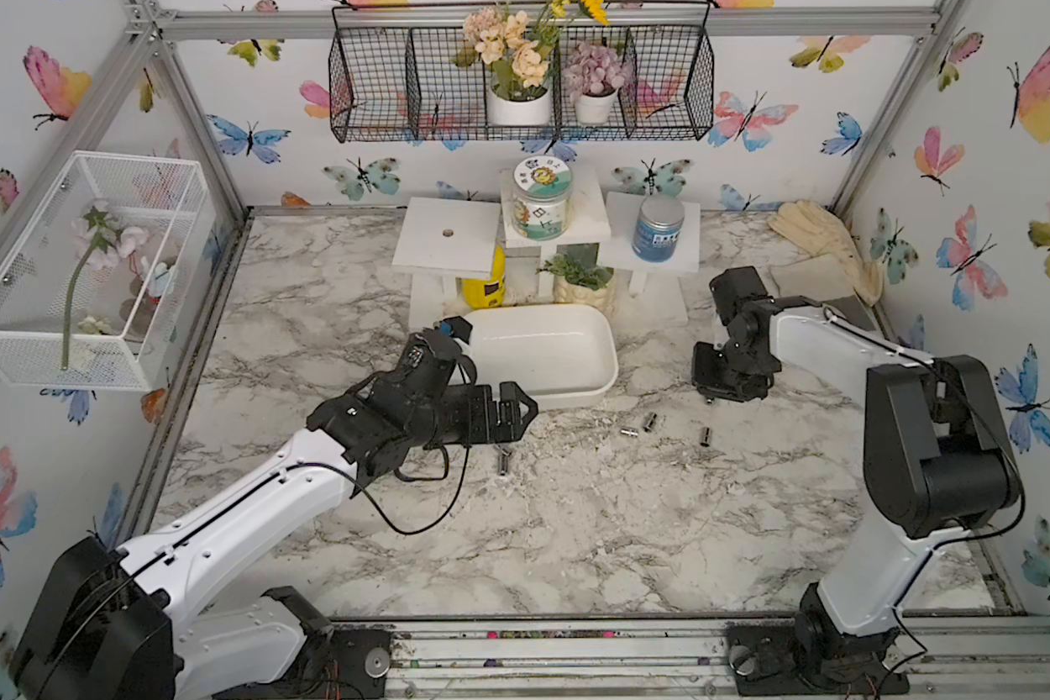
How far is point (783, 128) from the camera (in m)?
1.133
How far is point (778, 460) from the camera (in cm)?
92.2
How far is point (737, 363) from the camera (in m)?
0.812
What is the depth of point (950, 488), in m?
0.491
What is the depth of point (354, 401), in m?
0.608
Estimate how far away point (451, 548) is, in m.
0.844
